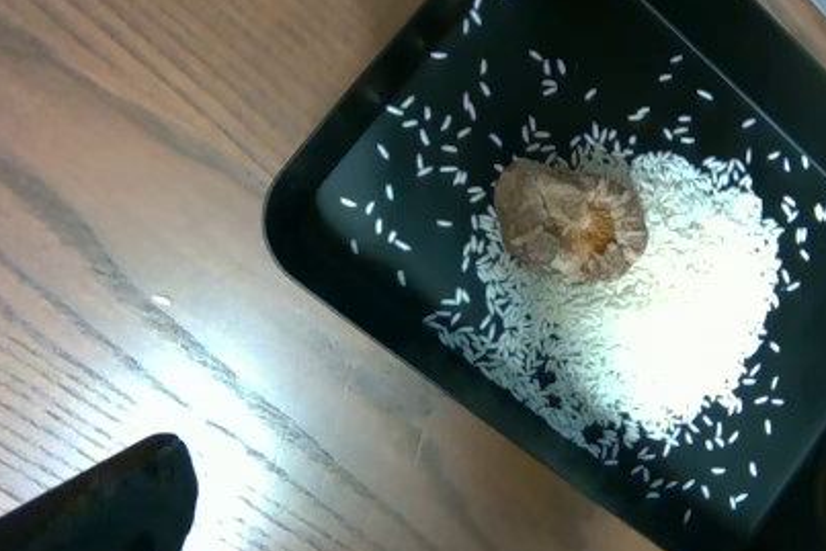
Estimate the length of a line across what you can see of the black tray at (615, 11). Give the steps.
Actual size ≈ 19.8 cm
Edge pixels: (507, 435), (812, 63)
Apparent size = √((812 − 507)² + (435 − 63)²) = 481 px
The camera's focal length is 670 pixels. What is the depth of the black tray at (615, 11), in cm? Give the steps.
Depth = focal length × actual size / apparent size = 670 × 19.8 / 481 = 27.6 cm
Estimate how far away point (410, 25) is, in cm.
25.7
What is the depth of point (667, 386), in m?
0.294
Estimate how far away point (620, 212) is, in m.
0.265
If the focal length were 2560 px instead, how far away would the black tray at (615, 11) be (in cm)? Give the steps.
Depth = focal length × actual size / apparent size = 2560 × 19.8 / 481 = 105.4 cm
